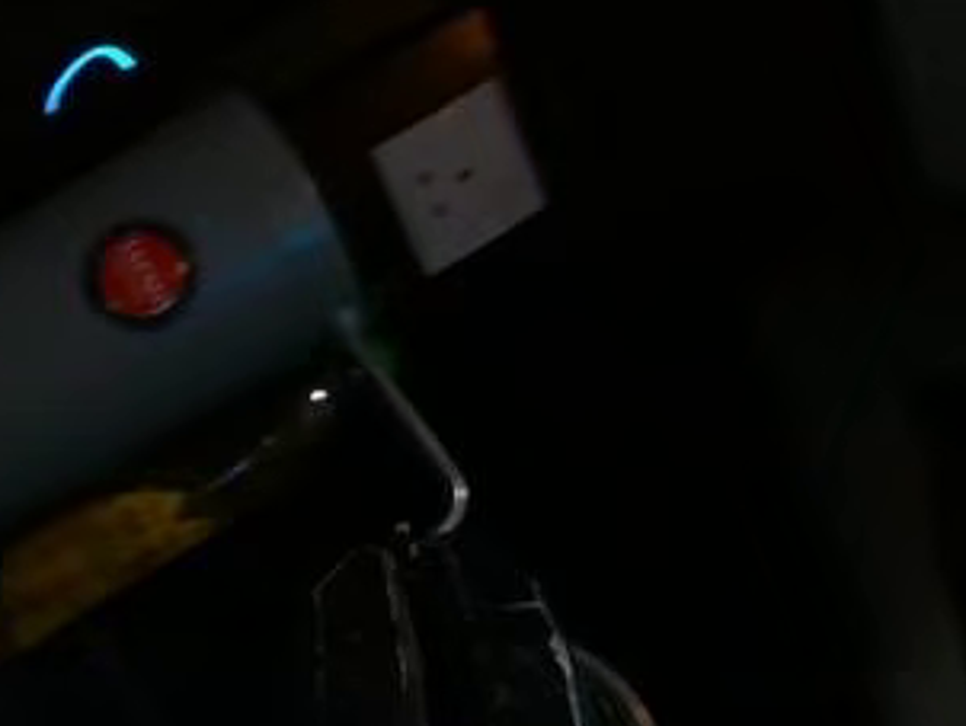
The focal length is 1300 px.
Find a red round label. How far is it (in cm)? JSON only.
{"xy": [142, 273], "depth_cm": 57.5}
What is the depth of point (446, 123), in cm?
72.3
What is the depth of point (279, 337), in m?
0.594
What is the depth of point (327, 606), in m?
0.096
